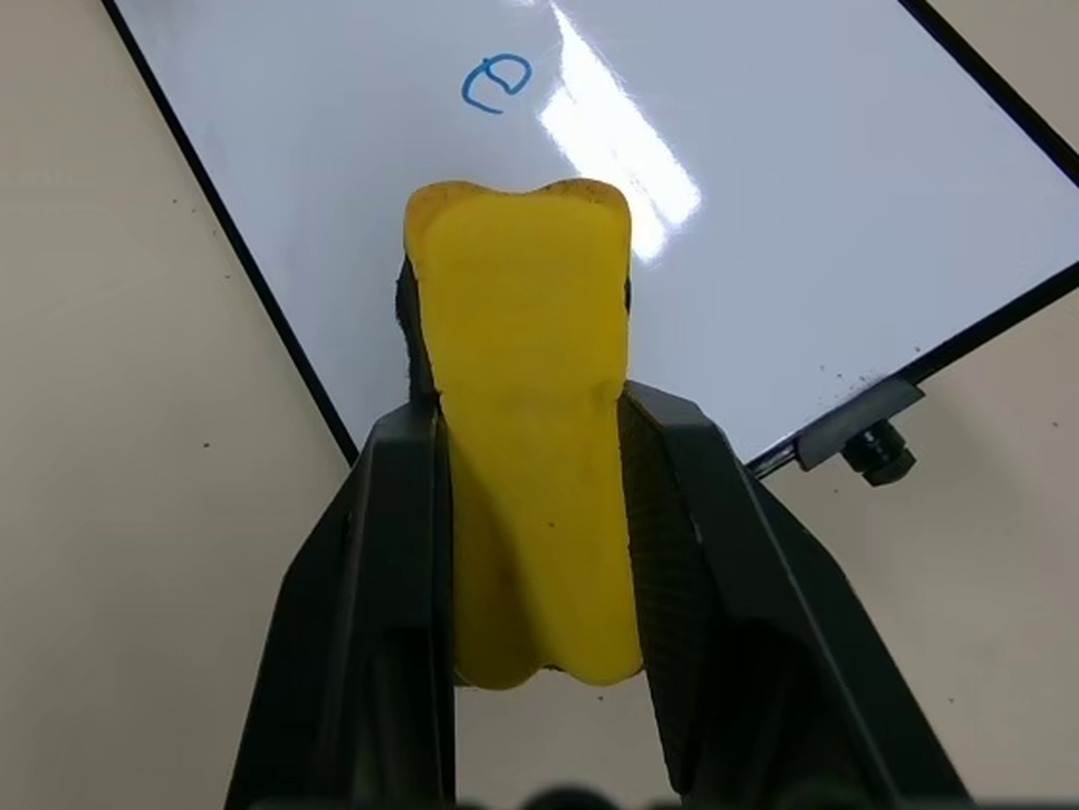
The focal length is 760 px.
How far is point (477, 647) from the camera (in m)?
0.090
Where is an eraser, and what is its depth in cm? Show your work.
Pixel: (525, 407)
Edge pixels: (517, 192), (529, 676)
Span in pixels = √((529 − 517)² + (676 − 192)²) = 484 px
Real span ≈ 6.1 cm
Distance from the camera = focal length × real span ÷ span in pixels = 760 × 6.1 ÷ 484 = 9.6 cm
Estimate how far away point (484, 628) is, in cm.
9.0
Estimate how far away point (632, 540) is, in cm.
9.1
